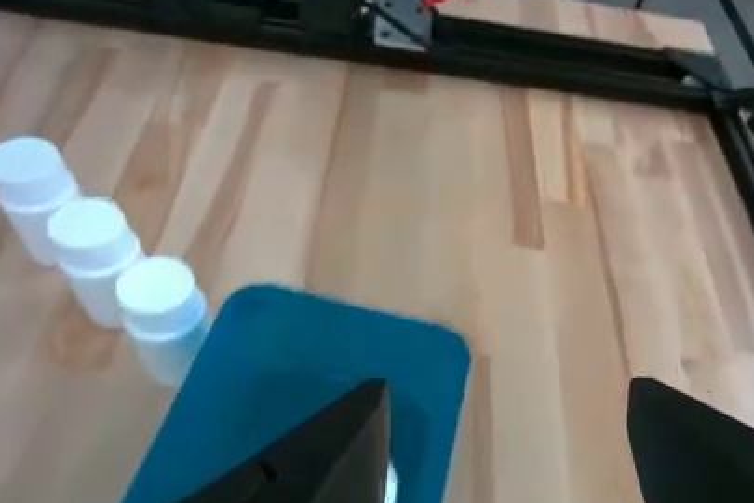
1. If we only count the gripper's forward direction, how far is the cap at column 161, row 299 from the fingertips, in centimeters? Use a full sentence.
The remaining forward travel before the fingers are even with the cap at column 161, row 299 is 17.9 centimeters.
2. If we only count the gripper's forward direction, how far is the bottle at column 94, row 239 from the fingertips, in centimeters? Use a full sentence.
The remaining forward travel before the fingers are even with the bottle at column 94, row 239 is 20.0 centimeters.
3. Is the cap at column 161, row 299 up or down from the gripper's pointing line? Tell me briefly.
Go down.
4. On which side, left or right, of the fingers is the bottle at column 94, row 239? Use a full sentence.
With respect to the fingers, the bottle at column 94, row 239 is located on the left.
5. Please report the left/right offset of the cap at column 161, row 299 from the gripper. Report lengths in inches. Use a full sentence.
The horizontal offset in the image from the tool tip to the cap at column 161, row 299 is 6.2 inches to the left.
